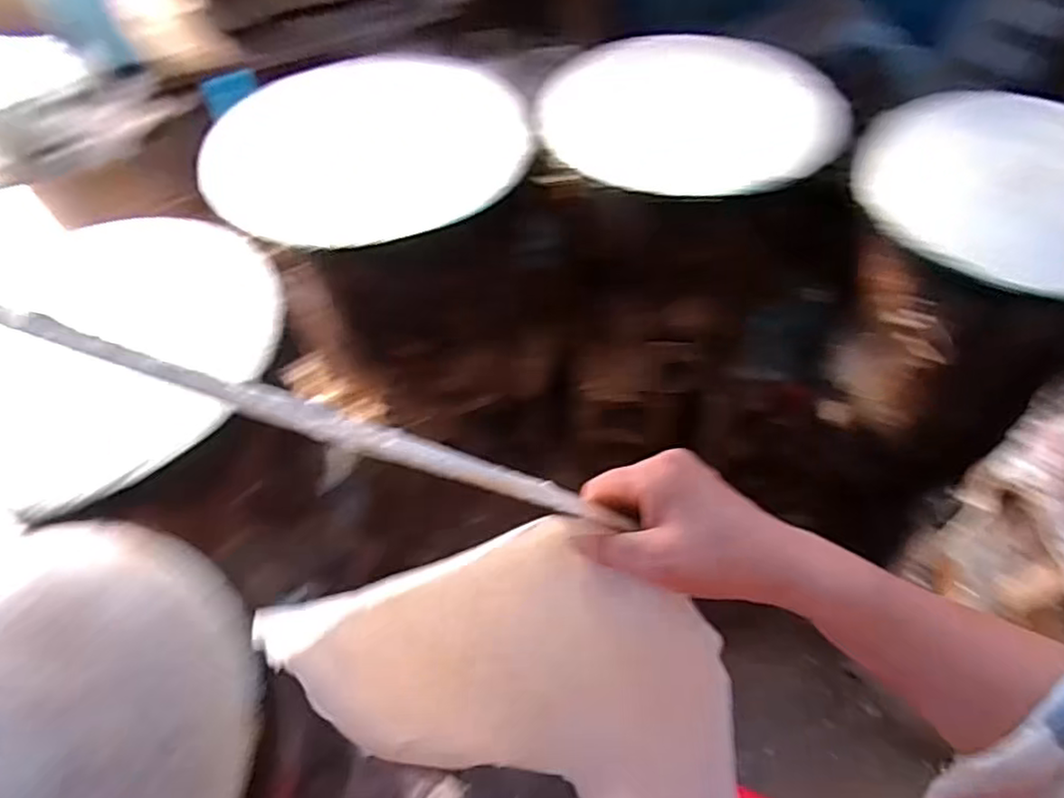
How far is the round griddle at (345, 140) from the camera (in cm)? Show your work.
Edges: (201, 193), (528, 110)
Actual span ≈ 43.1 cm
Span in pixels = √((528 - 201)² + (193 - 110)²) = 337 px
Focal length ≈ 650 px
Distance = focal length · actual span / span in pixels = 650 · 43.1 / 337 = 83.1 cm
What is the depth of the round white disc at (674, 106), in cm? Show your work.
Edges: (535, 115), (851, 115)
Actual span ≈ 41.4 cm
Span in pixels = 851 - 535 = 316 px
Distance = focal length · actual span / span in pixels = 650 · 41.4 / 316 = 85.2 cm
